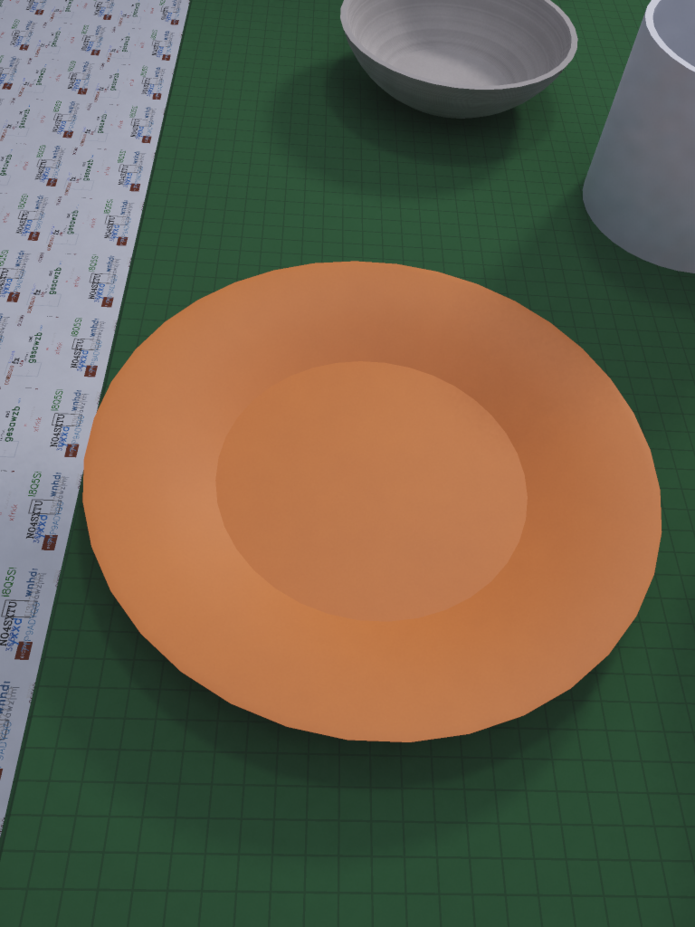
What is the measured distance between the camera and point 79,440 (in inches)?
50.87

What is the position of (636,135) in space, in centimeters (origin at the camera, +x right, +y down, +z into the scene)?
(11.7, -13.3, 33.6)

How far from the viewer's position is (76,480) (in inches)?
49.19

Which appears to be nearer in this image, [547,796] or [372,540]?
[547,796]

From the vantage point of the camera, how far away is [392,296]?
1.047 feet

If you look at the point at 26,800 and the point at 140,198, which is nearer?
the point at 26,800

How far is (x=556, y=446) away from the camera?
0.288 meters

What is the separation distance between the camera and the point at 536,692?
227 millimetres

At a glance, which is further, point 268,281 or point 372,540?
point 268,281

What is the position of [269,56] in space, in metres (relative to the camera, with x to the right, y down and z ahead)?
(-0.041, -0.216, 0.438)

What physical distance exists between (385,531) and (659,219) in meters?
0.189

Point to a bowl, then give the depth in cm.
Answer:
(460,51), 44.8 cm

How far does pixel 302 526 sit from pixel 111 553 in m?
0.061

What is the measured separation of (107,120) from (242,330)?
1.699 metres

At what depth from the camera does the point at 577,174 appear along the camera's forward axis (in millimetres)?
398

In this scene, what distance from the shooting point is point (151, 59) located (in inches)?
76.15

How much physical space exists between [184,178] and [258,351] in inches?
4.70

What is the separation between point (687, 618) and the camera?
0.865 feet
